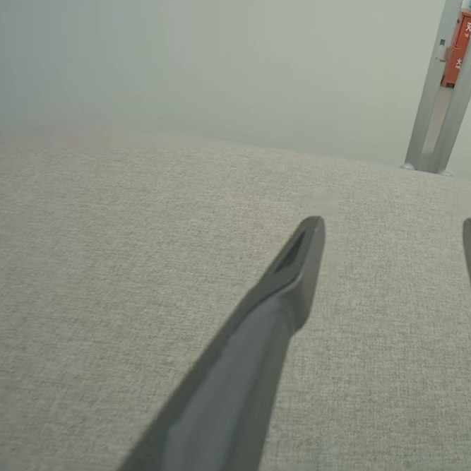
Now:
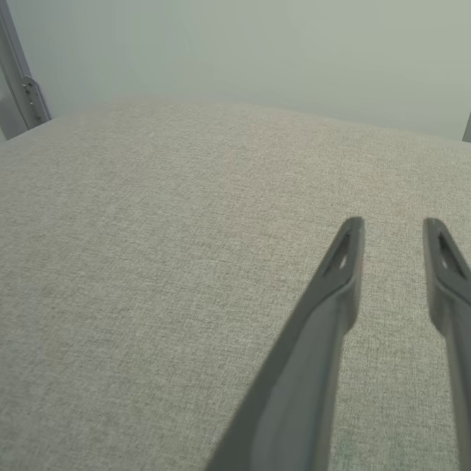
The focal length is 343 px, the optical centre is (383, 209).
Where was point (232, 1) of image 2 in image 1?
[153, 18]
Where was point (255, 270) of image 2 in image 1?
[136, 350]
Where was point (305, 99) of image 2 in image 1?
[238, 121]
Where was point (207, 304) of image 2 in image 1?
[69, 402]
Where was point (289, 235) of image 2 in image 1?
[184, 300]
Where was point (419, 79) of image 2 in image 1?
[358, 102]
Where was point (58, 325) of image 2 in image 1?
out of view
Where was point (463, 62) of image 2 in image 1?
[401, 85]
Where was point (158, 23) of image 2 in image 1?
[69, 40]
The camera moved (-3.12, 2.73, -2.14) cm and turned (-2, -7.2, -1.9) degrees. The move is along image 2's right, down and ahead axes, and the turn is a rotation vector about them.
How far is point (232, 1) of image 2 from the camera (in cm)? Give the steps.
Same point in image 1: (153, 18)
Lens distortion: too large to triangulate
Estimated depth ~ 63.6 cm
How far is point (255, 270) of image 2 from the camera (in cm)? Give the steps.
Same point in image 1: (136, 350)
Lens distortion: too large to triangulate
Estimated depth ~ 22.4 cm
